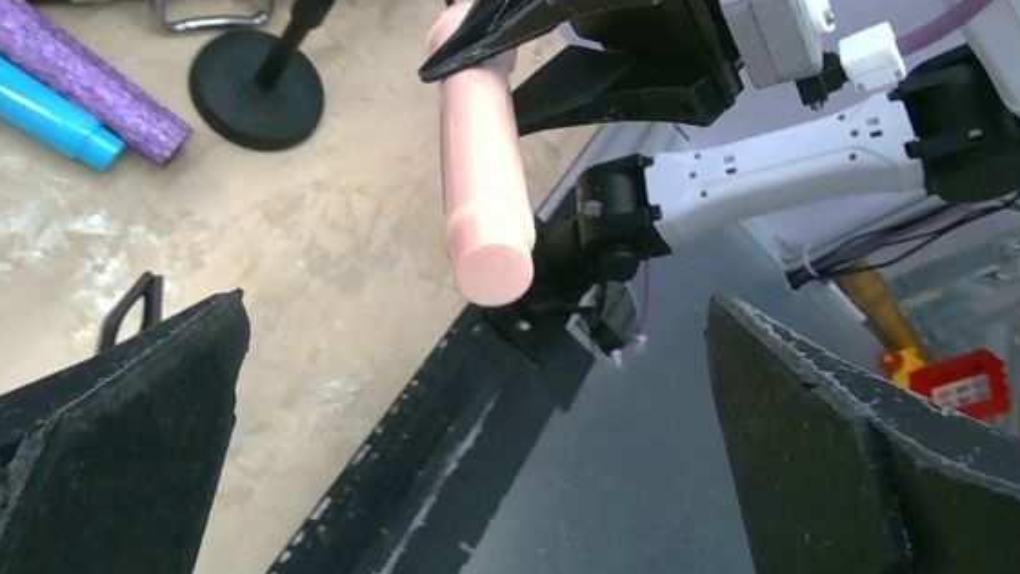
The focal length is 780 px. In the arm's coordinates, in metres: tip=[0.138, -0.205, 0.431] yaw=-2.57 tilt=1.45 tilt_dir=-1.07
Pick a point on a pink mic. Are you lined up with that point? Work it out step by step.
Pink mic: pixel (491, 229)
Going straight down, the gripper lands at: (97, 558)
Gap right in the image ≈ 0.042 m
Gap up in the image ≈ 0.060 m
Image right, in the arm's axes = (cos(yaw), sin(yaw)) = (cos(-2.57), sin(-2.57)) = (-0.841, -0.541)
Image up, in the arm's axes = (-sin(yaw), cos(yaw)) = (0.541, -0.841)
Move = gap right · image right + gap up · image up = 0.042 · (-0.841, -0.541) + 0.060 · (0.541, -0.841) = (-0.003, -0.073) m
Goal = tip + move = (0.138, -0.205) + (-0.003, -0.073) = (0.135, -0.278) m
Distance to move = √((-0.003)² + (-0.073)²) = 0.073 m
Lined up (within 0.02 m)? 0.073 ≥ 0.02, so no
